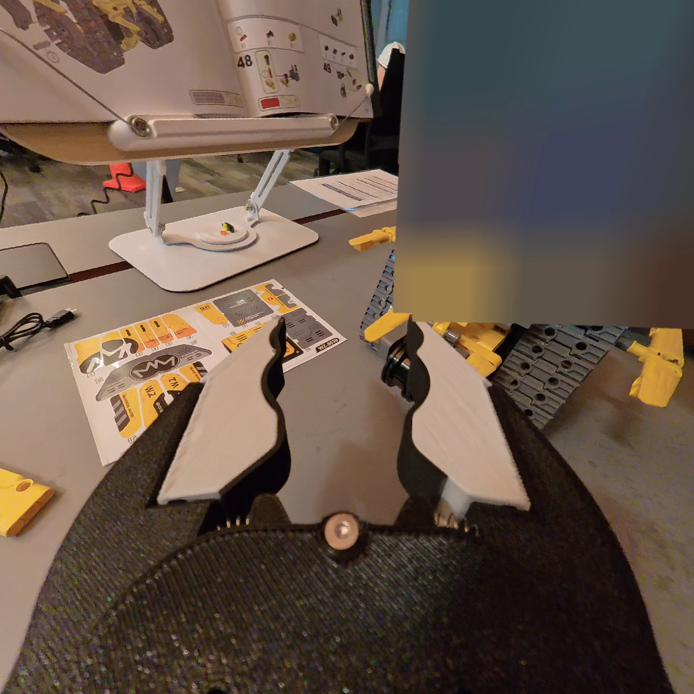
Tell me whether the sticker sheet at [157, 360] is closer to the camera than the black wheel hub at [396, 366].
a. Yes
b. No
b

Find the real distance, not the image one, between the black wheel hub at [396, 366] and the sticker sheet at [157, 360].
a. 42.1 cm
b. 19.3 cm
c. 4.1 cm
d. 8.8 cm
b

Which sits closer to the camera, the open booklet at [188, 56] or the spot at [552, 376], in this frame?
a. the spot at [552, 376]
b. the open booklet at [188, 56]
a

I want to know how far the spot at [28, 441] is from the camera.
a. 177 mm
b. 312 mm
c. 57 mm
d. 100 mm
a

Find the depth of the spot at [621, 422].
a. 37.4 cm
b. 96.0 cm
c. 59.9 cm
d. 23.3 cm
d

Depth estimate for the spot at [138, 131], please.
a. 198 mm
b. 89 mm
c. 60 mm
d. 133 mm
a

